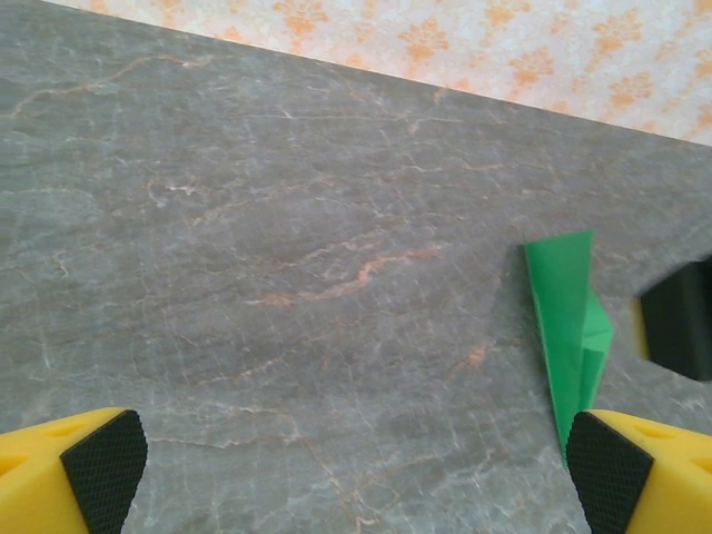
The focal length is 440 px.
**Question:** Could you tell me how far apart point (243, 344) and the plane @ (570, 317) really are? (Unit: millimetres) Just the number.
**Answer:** 253

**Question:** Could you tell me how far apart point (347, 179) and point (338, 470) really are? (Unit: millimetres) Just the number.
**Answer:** 254

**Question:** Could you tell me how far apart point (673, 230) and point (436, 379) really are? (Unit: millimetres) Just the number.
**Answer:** 367

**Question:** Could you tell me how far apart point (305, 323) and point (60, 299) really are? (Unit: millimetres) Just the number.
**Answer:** 170

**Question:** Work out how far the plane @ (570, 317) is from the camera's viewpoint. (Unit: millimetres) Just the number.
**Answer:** 344

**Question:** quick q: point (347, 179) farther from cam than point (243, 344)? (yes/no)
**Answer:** Yes

